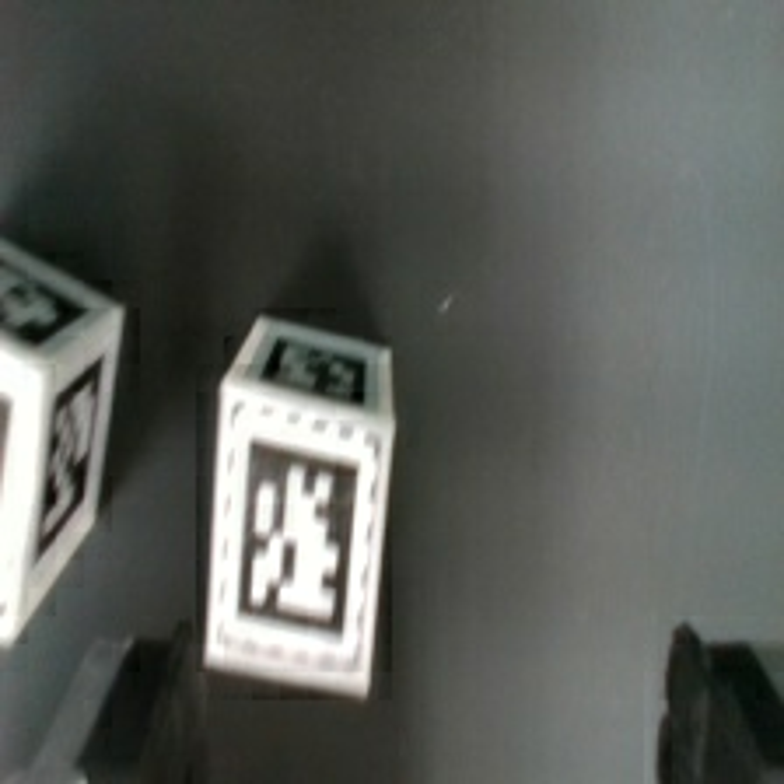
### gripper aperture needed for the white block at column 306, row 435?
3.0 centimeters.

